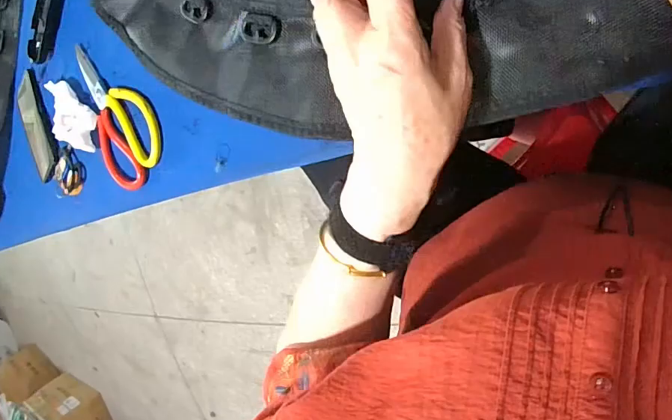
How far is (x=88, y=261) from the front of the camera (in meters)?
2.171

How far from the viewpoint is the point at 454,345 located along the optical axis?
230 mm

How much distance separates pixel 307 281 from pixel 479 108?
0.188 meters

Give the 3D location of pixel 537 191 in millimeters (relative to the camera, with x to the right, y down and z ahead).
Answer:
(185, -16, 395)

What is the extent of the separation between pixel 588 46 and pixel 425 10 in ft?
0.386

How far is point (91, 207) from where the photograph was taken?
0.564 m

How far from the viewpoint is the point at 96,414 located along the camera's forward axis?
2566 millimetres

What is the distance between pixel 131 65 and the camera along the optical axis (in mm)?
453

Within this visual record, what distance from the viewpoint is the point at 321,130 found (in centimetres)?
36.9

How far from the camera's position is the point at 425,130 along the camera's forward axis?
262 mm

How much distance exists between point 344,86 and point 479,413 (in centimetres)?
20.2

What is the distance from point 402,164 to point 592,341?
0.150 m

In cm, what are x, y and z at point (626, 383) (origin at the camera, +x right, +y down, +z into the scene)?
(13.9, 9.2, 18.5)

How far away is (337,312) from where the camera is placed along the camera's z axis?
0.350m

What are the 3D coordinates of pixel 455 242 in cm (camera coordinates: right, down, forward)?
(11.0, 3.1, 41.8)

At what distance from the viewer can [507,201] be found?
1.341 ft

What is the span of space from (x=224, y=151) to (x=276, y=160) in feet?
0.196
